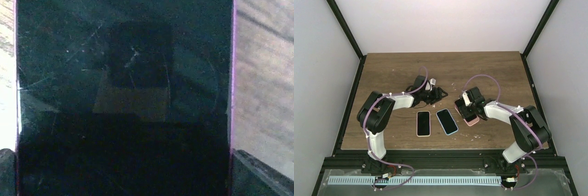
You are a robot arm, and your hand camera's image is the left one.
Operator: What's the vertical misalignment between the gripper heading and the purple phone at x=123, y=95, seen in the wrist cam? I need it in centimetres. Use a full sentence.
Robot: In the end effector frame, the vertical misalignment between the approach axis and the purple phone at x=123, y=95 is 2.6 cm up.
